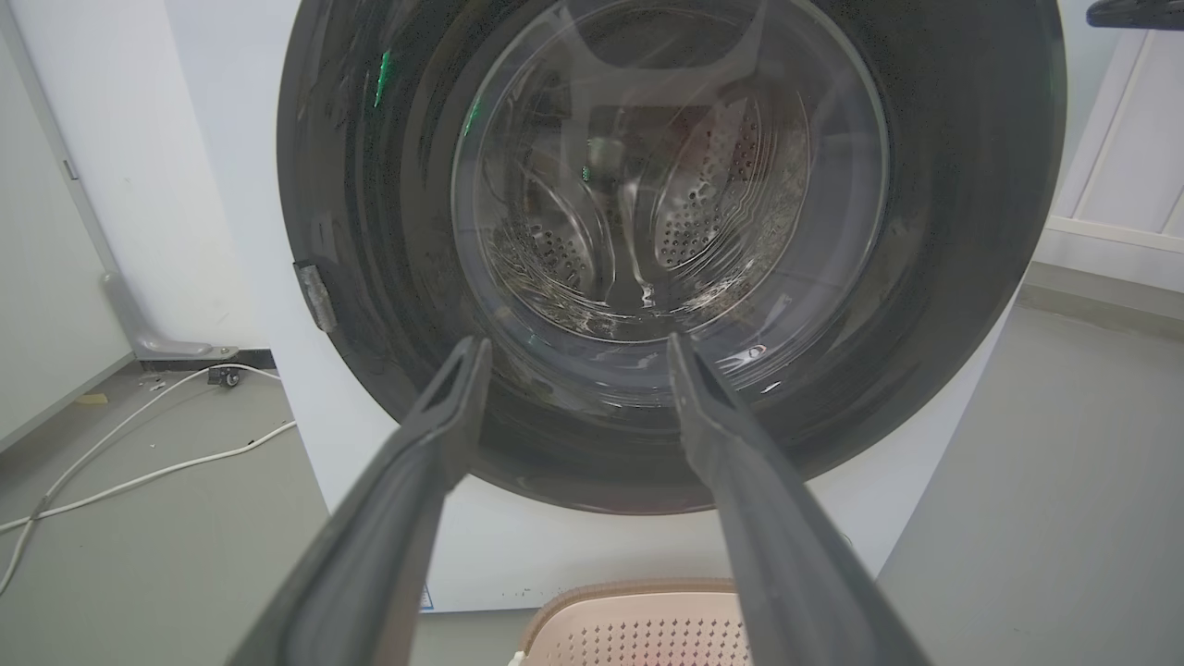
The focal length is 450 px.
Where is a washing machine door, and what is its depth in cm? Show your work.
Pixel: (962, 231)
Edge pixels: (293, 257), (1030, 257)
Span in pixels = 1030 - 293 = 737 px
Physical span ≈ 49.8 cm
Distance = focal length * physical span / span in pixels = 450 * 49.8 / 737 = 30.4 cm
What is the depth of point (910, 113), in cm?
28.2
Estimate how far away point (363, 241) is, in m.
0.292
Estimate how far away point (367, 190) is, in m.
0.282
